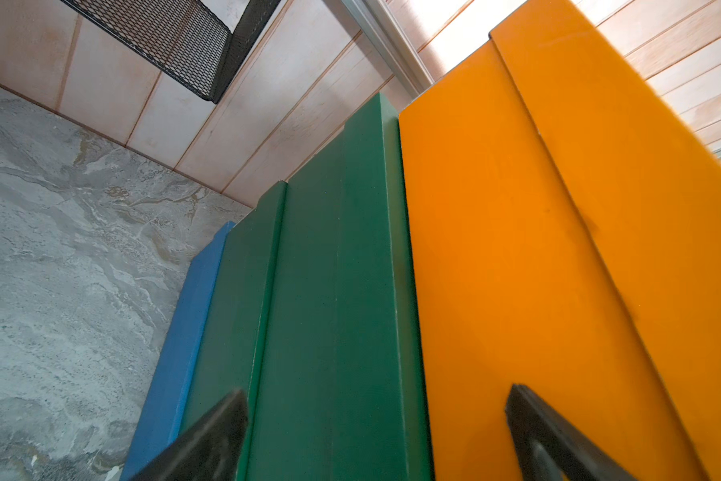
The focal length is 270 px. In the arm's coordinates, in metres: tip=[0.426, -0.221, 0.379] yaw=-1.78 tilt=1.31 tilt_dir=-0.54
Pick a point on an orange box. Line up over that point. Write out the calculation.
Orange box: pixel (499, 270)
Spot straight below the gripper: (108, 453)
Gap right in the picture ≈ 0.027 m
Gap up in the picture ≈ 0.043 m
Picture right, in the arm's axes = (cos(yaw), sin(yaw)) = (cos(-1.78), sin(-1.78)) = (-0.208, -0.978)
Picture up, in the arm's axes = (-sin(yaw), cos(yaw)) = (0.978, -0.208)
Move = gap right × picture right + gap up × picture up = 0.027 × (-0.208, -0.978) + 0.043 × (0.978, -0.208) = (0.036, -0.035) m
Goal = tip + move = (0.426, -0.221) + (0.036, -0.035) = (0.462, -0.256) m
Distance to move = √(0.036² + (-0.035)²) = 0.050 m
Lined up before moving (within 0.02 m)? 0.050 ≥ 0.02, so no
